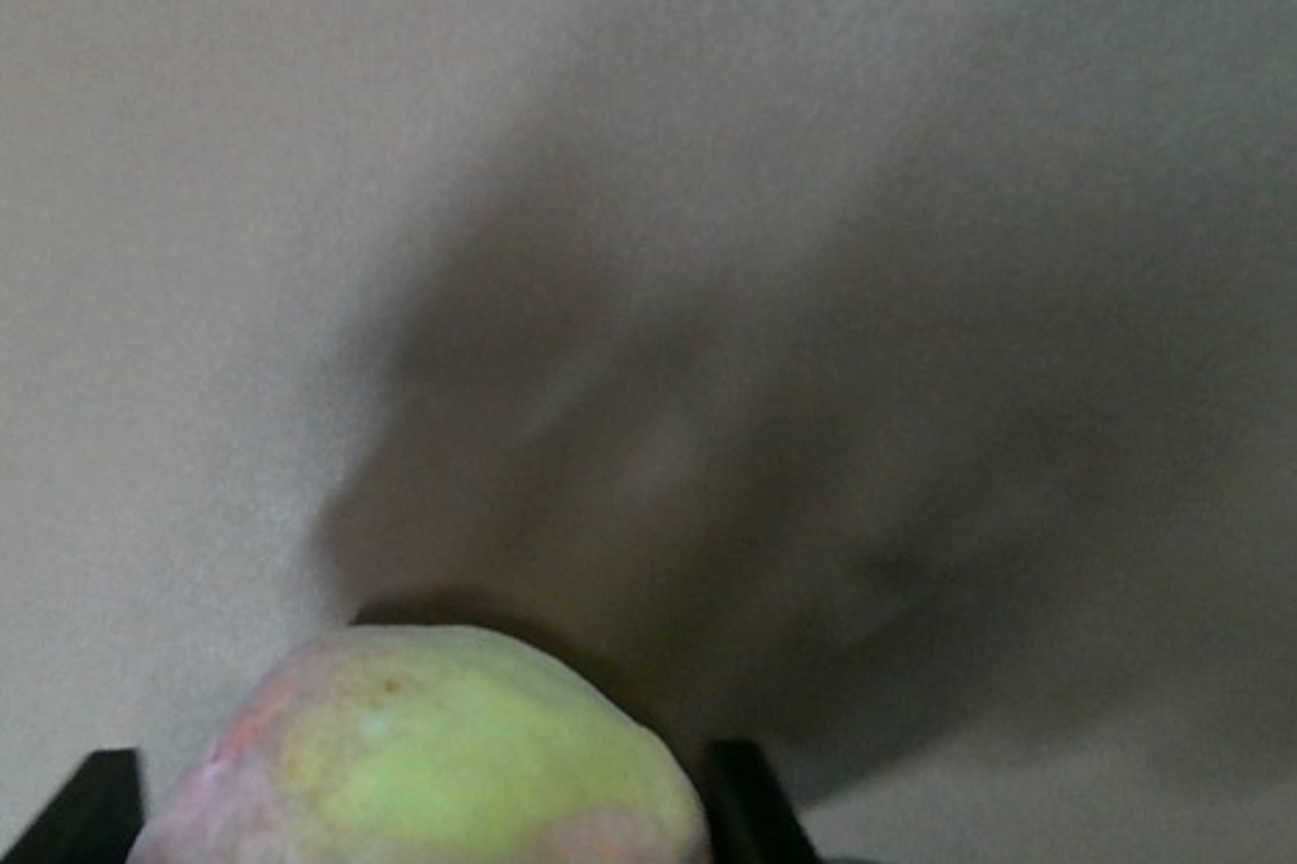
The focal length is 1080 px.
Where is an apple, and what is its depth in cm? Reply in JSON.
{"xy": [426, 845], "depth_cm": 11.0}
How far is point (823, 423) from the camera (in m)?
0.129
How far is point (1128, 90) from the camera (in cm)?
10.7
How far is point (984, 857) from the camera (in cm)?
14.1
